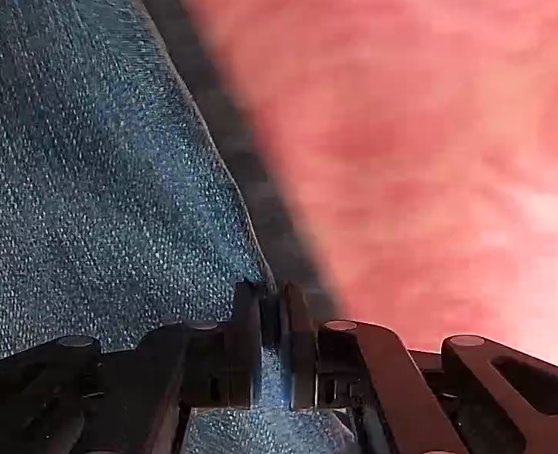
Q: how far away is the spot at (496,248) from the camera in this shot
A: 0.225 metres
Q: Need depth of the spot at (185,297) from the camera.
A: 0.169 metres
Q: The spot at (209,297) closer than the spot at (477,322)?
A: yes
Q: Estimate how far the spot at (185,297) lies from the spot at (477,322) in the physical scene.
A: 0.124 metres
Q: Estimate depth: the spot at (10,82).
A: 0.148 metres
